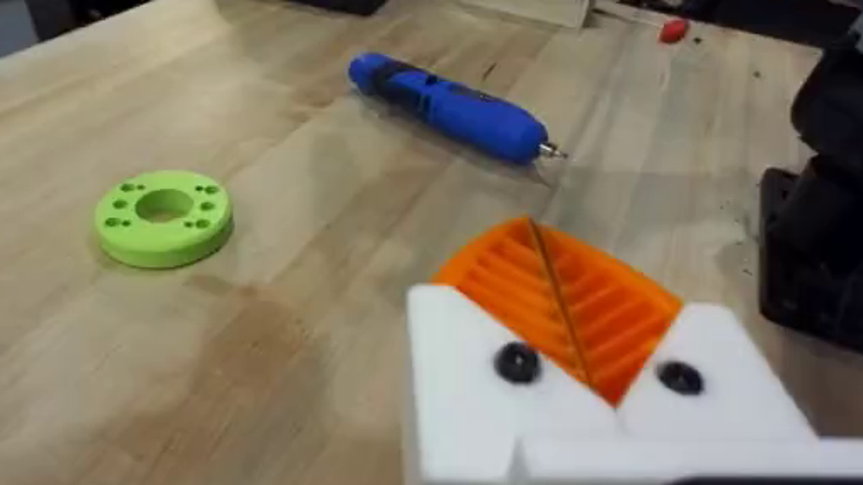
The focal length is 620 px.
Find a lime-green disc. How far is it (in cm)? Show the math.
Pixel: (164, 216)
Edges: (94, 219), (232, 219)
Span in pixels = 232 - 94 = 138 px
Real span: about 8.9 cm
Depth = focal length * real span / span in pixels = 620 * 8.9 / 138 = 40.0 cm
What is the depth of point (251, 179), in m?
0.491
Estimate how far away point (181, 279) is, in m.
0.397
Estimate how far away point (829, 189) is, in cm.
41.8
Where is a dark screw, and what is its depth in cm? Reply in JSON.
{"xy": [514, 361], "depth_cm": 13.7}
